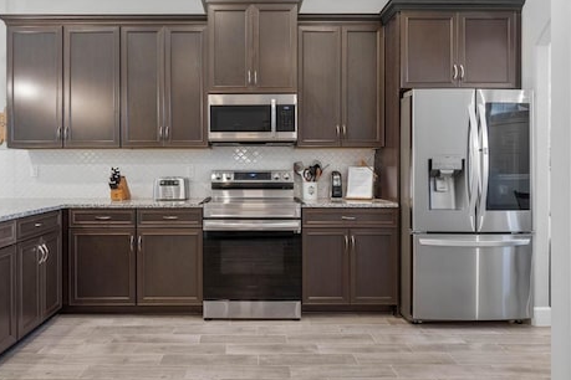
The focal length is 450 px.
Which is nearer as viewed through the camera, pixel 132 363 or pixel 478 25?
pixel 132 363

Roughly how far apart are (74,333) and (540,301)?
3.62 m

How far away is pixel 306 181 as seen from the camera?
419 cm

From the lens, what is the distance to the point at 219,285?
369cm

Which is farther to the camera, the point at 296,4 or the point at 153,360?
the point at 296,4

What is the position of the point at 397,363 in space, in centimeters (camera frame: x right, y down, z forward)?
(69, 108, 295)

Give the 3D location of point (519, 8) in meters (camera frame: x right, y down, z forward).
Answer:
(1.90, -1.50, 3.85)

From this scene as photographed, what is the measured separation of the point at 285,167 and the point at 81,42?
218 cm

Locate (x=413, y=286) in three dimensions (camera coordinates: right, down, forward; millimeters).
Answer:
(988, 748, 3685)

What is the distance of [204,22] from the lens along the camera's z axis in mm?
3914

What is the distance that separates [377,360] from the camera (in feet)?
9.75

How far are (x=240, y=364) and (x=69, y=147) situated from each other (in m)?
2.47

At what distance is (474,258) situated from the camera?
3690mm

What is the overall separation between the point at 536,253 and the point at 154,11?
396cm

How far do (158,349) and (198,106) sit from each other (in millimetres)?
2052

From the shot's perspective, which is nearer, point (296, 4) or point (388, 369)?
point (388, 369)

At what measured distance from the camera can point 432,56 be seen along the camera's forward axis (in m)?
3.79

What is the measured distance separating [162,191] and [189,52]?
128cm

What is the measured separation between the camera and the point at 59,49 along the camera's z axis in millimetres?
3828

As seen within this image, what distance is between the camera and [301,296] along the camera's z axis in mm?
3805

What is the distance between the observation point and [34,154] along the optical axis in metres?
4.20
